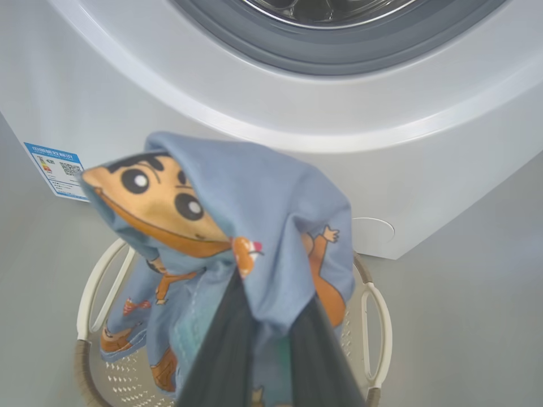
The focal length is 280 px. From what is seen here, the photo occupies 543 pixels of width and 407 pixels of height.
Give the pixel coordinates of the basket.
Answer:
(377, 316)

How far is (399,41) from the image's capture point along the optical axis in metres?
0.223

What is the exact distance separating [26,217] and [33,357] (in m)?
0.198

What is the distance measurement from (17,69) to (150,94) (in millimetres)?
120

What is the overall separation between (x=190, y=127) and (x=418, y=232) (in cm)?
36.8

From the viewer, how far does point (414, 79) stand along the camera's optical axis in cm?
25.1

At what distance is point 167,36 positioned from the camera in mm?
235

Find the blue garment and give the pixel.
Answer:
[255,197]

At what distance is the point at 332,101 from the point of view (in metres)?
0.277

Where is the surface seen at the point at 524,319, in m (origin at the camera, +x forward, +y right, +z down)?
(0.529, 0.494, 0.227)

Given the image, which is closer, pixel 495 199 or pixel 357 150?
pixel 357 150

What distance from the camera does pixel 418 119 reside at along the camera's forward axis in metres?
0.277

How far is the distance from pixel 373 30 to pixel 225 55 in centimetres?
12.8

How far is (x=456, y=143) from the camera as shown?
0.932ft

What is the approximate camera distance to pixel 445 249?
0.578 m

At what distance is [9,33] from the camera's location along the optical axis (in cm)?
21.8

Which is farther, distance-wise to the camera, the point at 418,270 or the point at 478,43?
the point at 418,270

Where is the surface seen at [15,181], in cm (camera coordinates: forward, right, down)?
(42.6, -39.8, -3.5)

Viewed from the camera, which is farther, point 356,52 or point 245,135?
point 245,135
